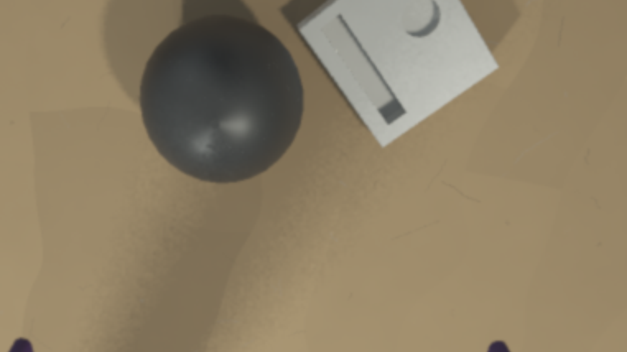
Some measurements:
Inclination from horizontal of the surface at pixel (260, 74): 43°
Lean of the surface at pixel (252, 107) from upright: 65°
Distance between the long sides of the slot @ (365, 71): 0.01m
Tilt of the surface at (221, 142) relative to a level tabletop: 13°
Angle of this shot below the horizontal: 69°
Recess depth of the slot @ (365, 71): 0.01m
